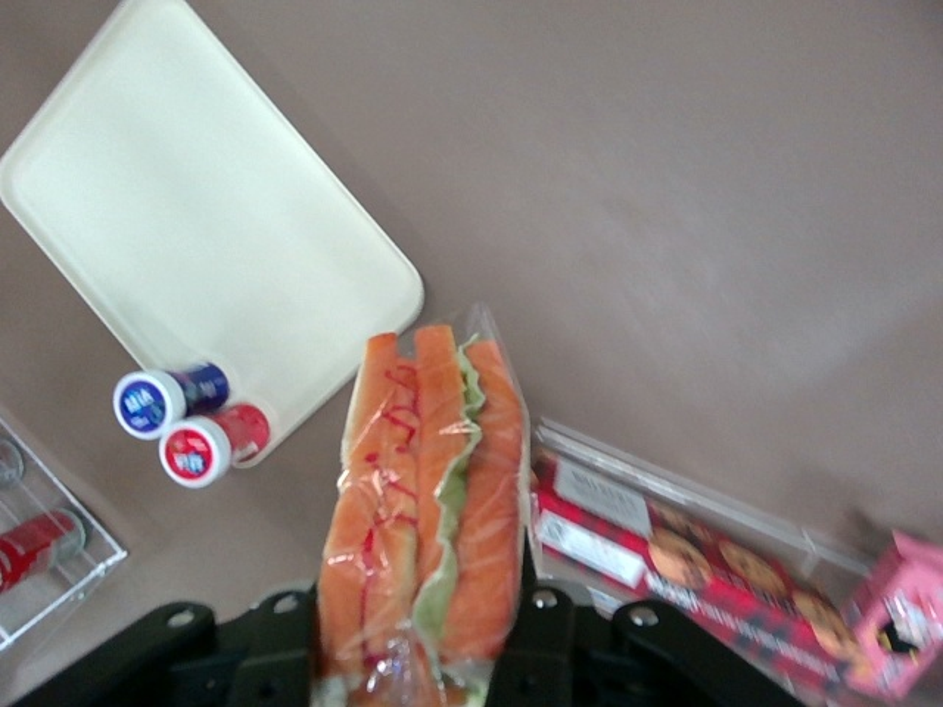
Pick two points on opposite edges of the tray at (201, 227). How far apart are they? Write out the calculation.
Actual size ≈ 39.0 cm
Edges: (67, 73), (338, 387)
Size in pixels = sqrt((338 - 67)^2 + (387 - 73)^2) = 415 px
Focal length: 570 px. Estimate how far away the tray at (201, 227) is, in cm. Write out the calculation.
Distance from the camera = focal length * actual size / size in pixels = 570 * 39.0 / 415 = 53.6 cm
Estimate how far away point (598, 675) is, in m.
0.10
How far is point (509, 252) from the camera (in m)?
0.48
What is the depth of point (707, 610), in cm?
37.1
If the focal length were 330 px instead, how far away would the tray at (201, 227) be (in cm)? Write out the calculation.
Distance from the camera = focal length * actual size / size in pixels = 330 * 39.0 / 415 = 31.0 cm
